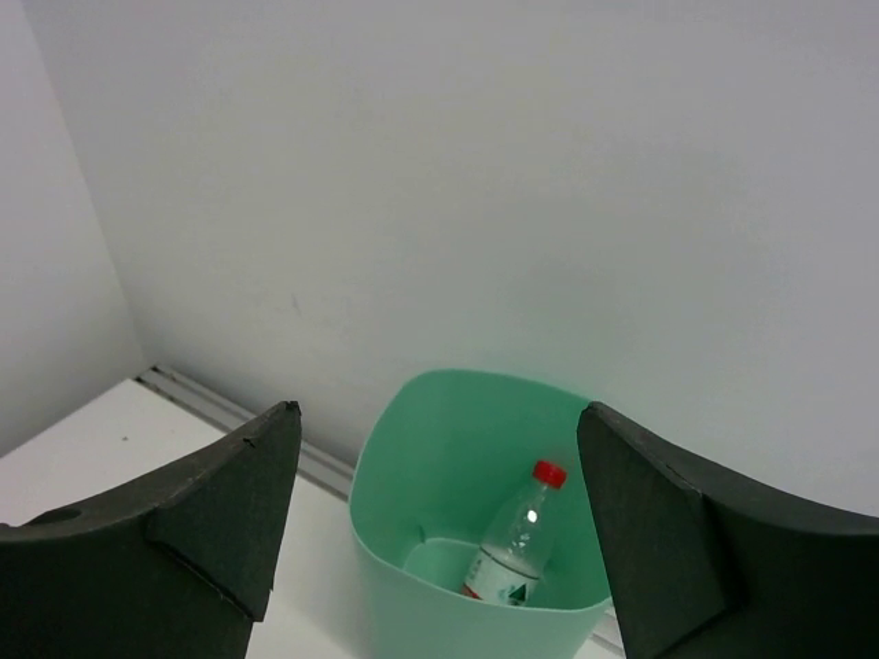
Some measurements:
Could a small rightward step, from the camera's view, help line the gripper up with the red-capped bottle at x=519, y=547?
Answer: Yes
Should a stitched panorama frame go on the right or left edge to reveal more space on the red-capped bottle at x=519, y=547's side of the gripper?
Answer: Right
